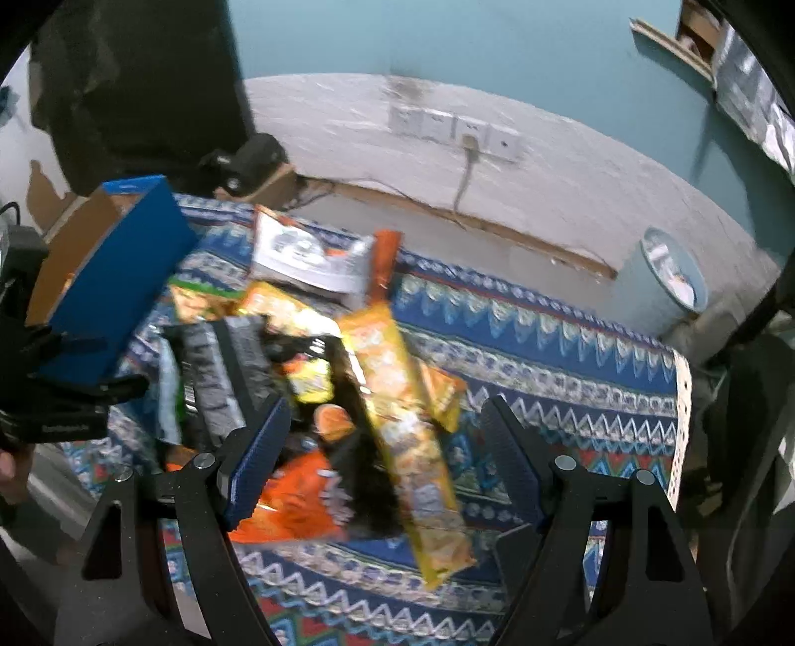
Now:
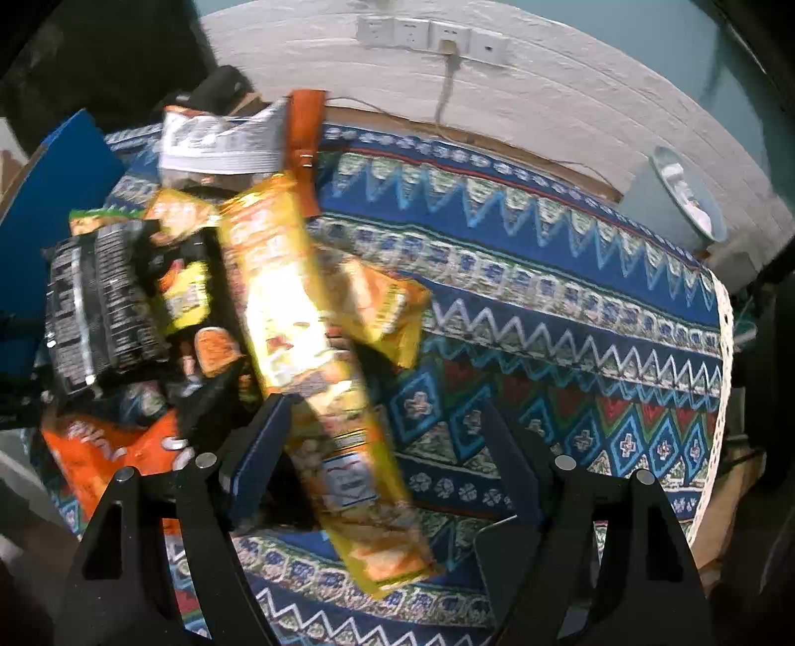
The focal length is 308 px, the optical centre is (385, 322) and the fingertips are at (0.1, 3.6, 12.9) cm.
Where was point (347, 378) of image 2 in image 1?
[430, 439]
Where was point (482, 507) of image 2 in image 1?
[497, 523]
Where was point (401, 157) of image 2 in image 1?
[447, 282]
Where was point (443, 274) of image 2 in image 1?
[474, 370]
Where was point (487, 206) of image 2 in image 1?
[505, 322]
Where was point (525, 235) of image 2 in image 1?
[530, 342]
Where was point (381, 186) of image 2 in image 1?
[433, 304]
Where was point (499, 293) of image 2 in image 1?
[510, 383]
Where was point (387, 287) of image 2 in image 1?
[443, 381]
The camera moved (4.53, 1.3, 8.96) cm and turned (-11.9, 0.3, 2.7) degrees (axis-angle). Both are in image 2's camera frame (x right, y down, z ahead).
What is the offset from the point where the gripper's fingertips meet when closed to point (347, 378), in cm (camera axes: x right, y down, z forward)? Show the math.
Same point in image 1: (430, 439)
Lens distortion: small
With the camera's turn undone = (430, 439) rotated by (11.9, -0.3, -2.7) degrees = (430, 368)
Shift in x = 430 - 347 = 83 px
Pixels from centre = 430 - 385 = 45 px
Depth = (focal length * move right - pixels from centre * move ahead) / shift = (308 * 4.53 - 45 * 8.96) / 83 = (1395.24 - 403.2) / 83 = 992.04 / 83 = 12.0 cm
Right of the camera = (x - centre x) * depth / focal length = (347 - 385) * 12.0 / 308 = -1.5 cm
Down from the camera = (y - centre y) * depth / focal length = (378 - 322) * 12.0 / 308 = 2.2 cm
Offset = (right, down, depth) - fingertips = (-1.5, 2.2, 12.0) - (0.1, 3.6, 12.9) = (-1.6, -1.4, -0.9) cm
Between the fingers? maybe
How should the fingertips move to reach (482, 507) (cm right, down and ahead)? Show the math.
Same point in image 1: (497, 523)
Lens distortion: too large to triangulate
Estimated depth ~ 14.3 cm
Right of the camera ~ 5.5 cm
Down from the camera ~ 10.4 cm
Offset = (right, down, depth) - fingertips = (5.5, 10.4, 14.3) - (0.1, 3.6, 12.9) = (5.4, 6.8, 1.4) cm
Between the fingers? no
